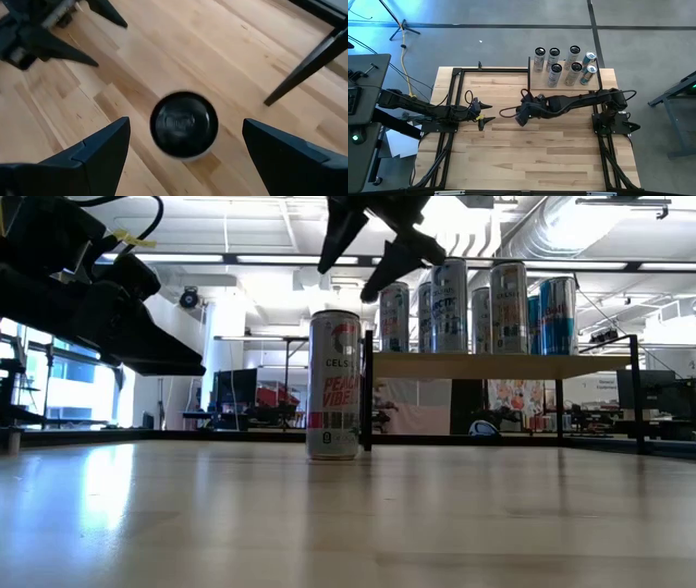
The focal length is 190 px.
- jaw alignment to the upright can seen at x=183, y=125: left: 2 millimetres, then down: 20 millimetres
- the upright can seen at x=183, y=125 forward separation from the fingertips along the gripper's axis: 32 millimetres
